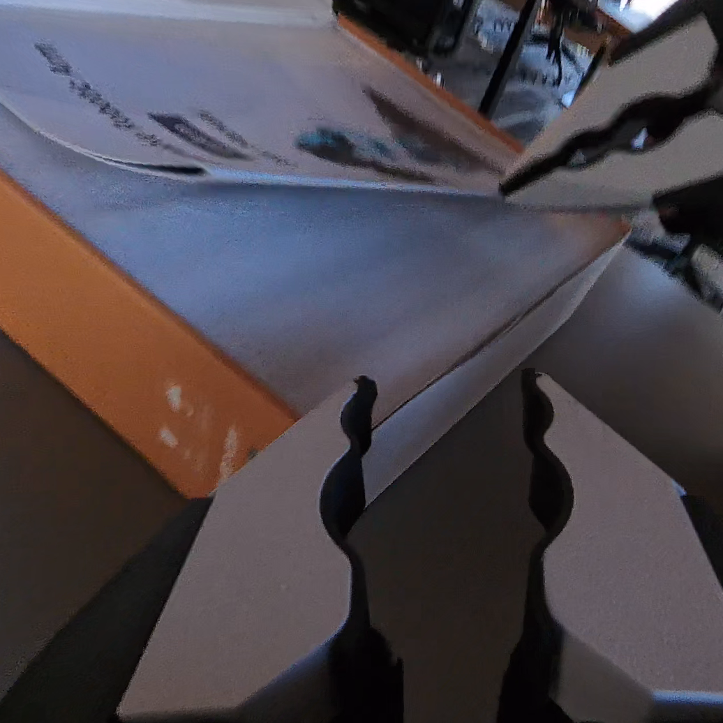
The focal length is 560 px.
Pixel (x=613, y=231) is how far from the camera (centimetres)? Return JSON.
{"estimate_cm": 39.4}
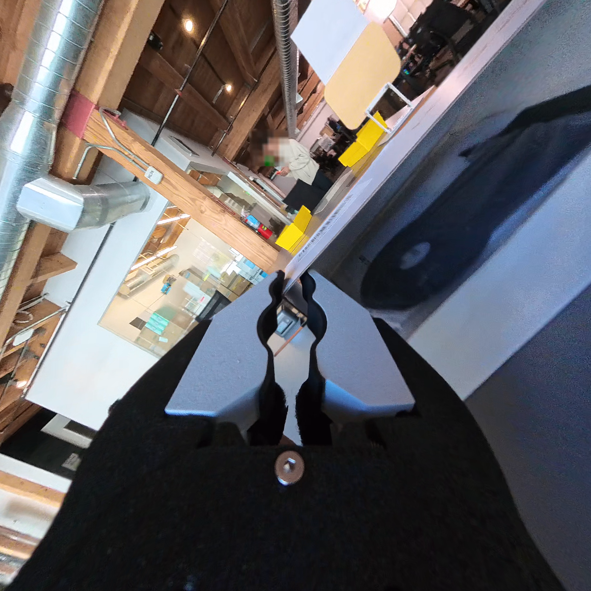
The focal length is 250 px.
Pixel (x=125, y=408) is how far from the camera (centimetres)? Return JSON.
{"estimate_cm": 6.4}
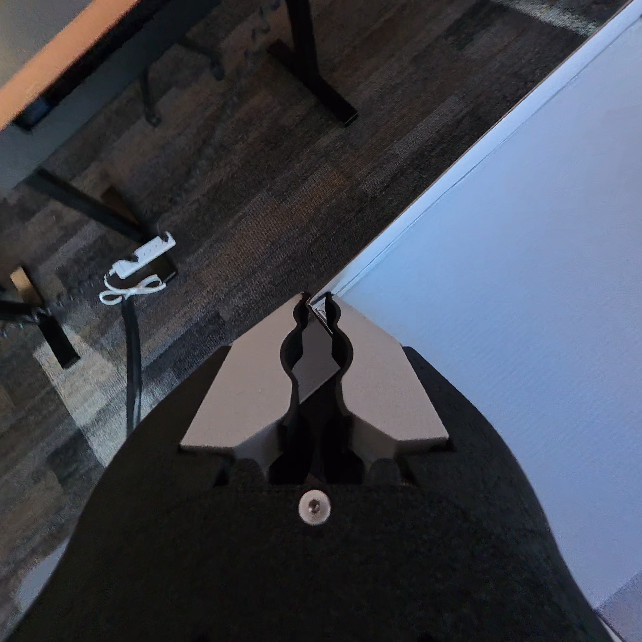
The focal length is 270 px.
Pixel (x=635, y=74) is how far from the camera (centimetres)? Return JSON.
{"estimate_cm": 15.4}
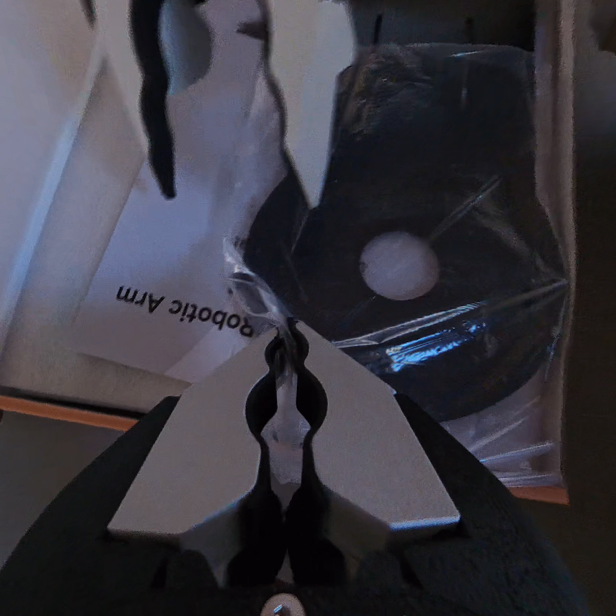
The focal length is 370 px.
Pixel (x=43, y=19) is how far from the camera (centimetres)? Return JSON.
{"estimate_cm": 26.0}
